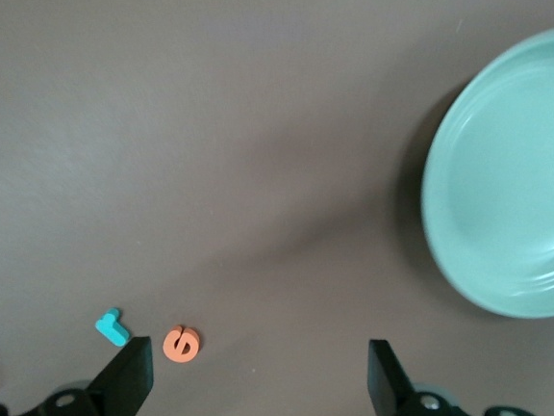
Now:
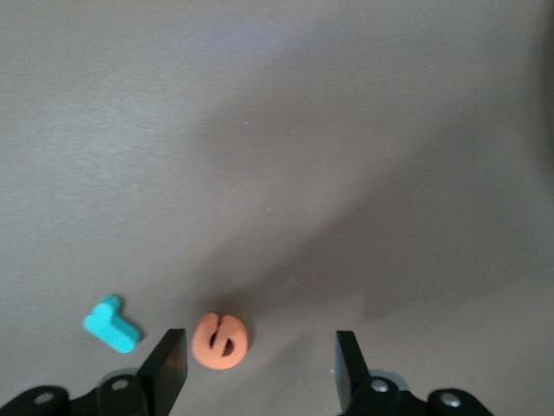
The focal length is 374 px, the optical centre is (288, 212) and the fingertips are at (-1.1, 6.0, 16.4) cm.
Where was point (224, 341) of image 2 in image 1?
[184, 344]
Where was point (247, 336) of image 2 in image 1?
[199, 341]
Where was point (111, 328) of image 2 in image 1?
[112, 330]
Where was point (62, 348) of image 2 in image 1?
[78, 339]
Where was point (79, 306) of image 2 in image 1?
[93, 313]
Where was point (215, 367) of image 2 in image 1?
[177, 361]
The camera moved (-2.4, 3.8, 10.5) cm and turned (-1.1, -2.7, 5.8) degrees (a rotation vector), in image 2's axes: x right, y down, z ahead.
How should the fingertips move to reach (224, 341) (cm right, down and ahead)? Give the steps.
In image 1: (184, 344)
Lens distortion: small
Without the rotation = (184, 344) rotated by (1.1, 2.7, -5.8) degrees = (217, 343)
Parallax in x = 217 - 224 = -7 px, too small to triangulate
Depth by eye ~ 17.5 cm
Right of the camera = (x - centre x) * depth / focal length = (224 - 288) * 17.5 / 374 = -3.0 cm
Down from the camera = (y - centre y) * depth / focal length = (341 - 212) * 17.5 / 374 = 6.0 cm
Offset = (right, down, depth) - fingertips = (-3.0, 6.0, 17.5) - (-1.1, 6.0, 16.4) = (-1.9, 0.0, 1.1) cm
Would the fingertips close on that exact spot? maybe
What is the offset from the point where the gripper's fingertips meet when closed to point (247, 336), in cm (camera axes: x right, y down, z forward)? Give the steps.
In image 1: (199, 341)
Lens distortion: small, but there's too little parallax to triangulate reliably
Depth by eye ~ 18.1 cm
Right of the camera = (x - centre x) * depth / focal length = (247 - 288) * 18.1 / 374 = -2.0 cm
Down from the camera = (y - centre y) * depth / focal length = (336 - 212) * 18.1 / 374 = 6.0 cm
Offset = (right, down, depth) - fingertips = (-2.0, 6.0, 18.1) - (-1.1, 6.0, 16.4) = (-0.9, 0.0, 1.7) cm
Would the fingertips close on that exact spot? no
